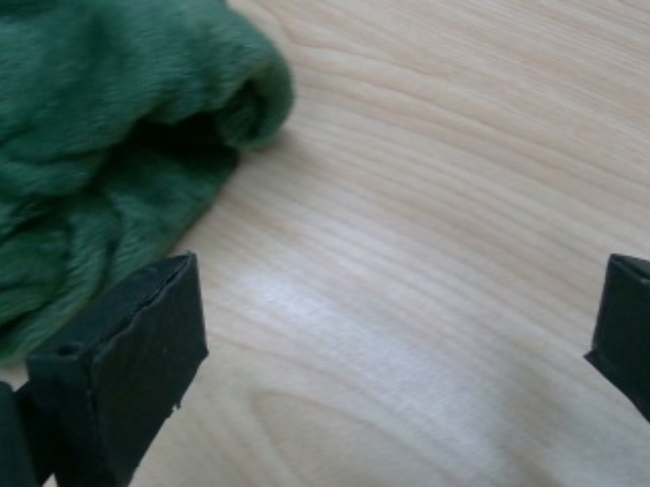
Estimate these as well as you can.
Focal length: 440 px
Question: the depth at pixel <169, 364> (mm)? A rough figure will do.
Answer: 80

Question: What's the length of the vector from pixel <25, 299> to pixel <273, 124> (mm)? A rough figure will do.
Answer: 81

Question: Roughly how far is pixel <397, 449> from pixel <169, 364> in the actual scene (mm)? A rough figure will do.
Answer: 61

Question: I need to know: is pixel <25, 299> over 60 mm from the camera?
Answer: yes

